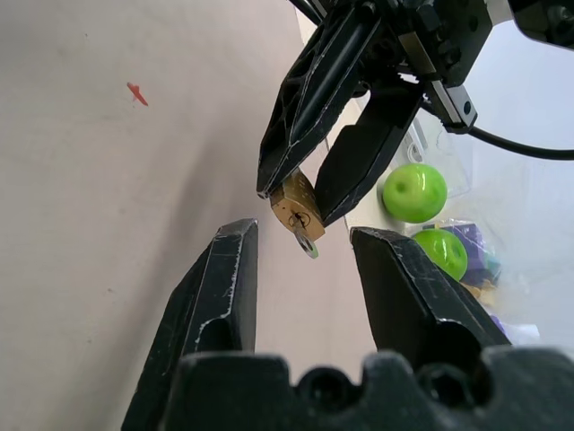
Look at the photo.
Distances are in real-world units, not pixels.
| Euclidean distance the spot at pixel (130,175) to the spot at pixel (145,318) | 76 millimeters |
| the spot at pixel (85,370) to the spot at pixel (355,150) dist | 147 millimeters |
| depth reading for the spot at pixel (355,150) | 156 millimeters |
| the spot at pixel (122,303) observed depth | 166 millimeters |
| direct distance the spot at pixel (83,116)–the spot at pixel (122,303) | 98 millimeters |
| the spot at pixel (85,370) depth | 146 millimeters |
